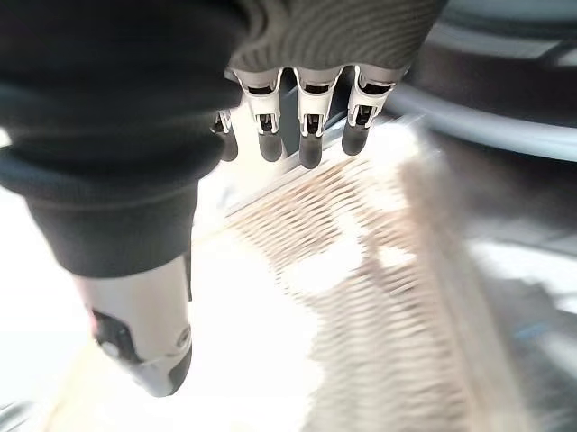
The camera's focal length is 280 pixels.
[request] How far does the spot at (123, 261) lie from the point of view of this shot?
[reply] roughly 2.4 in
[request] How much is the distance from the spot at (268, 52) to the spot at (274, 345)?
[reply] roughly 9.8 in
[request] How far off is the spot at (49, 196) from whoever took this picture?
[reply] roughly 1.9 in
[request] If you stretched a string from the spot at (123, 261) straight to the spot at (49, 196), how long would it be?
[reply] roughly 0.7 in
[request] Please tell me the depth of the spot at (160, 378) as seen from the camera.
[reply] roughly 3.3 in
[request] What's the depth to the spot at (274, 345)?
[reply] roughly 10.5 in
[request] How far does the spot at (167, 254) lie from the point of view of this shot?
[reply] roughly 2.6 in
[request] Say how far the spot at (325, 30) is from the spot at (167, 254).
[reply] roughly 2.5 in
